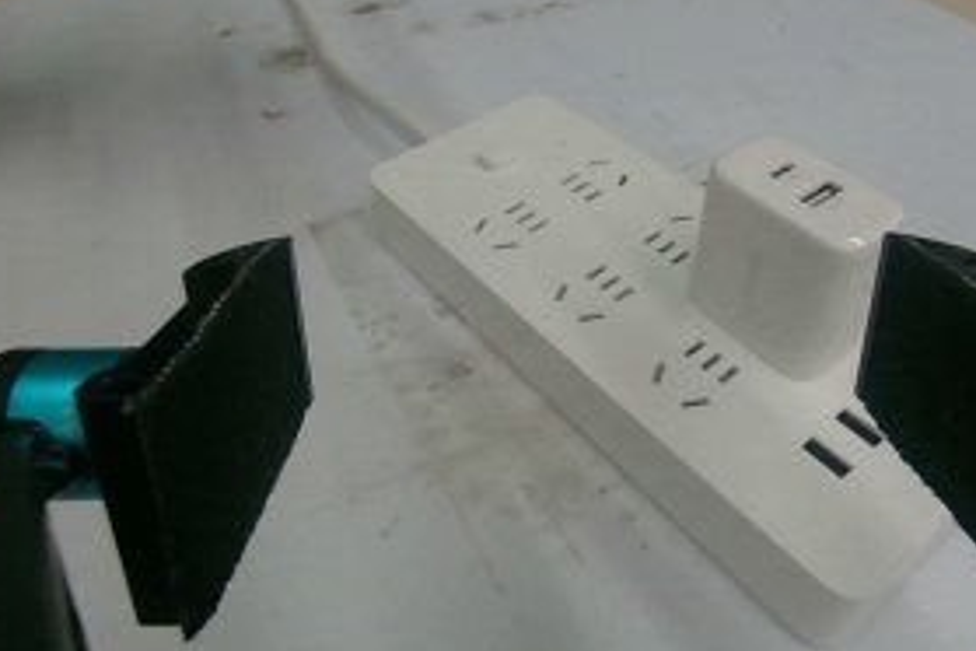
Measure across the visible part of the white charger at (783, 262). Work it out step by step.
True size ≈ 5.4 cm
Edges: (754, 351), (817, 161)
Size in pixels = √((817 − 754)² + (351 − 161)²) = 200 px
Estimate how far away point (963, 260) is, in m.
0.099
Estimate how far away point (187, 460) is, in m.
0.077
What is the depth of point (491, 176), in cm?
27.8
